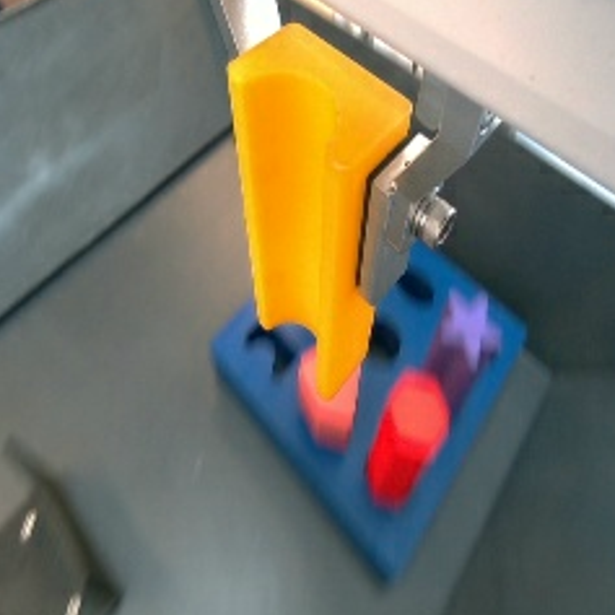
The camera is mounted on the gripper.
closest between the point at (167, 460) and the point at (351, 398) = point at (351, 398)
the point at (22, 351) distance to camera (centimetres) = 44.8
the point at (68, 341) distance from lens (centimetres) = 45.4
